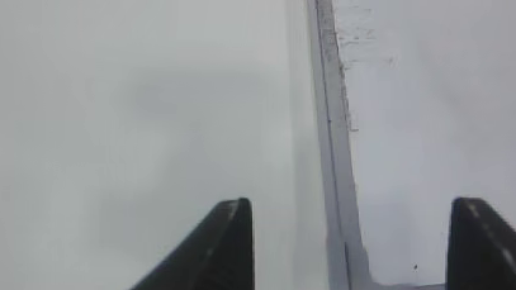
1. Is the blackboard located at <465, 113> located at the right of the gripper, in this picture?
Yes.
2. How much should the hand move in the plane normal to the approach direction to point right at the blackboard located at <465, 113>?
0.072m to the right, 0.080m down.
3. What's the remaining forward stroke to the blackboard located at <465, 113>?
Roughly 0.240m.
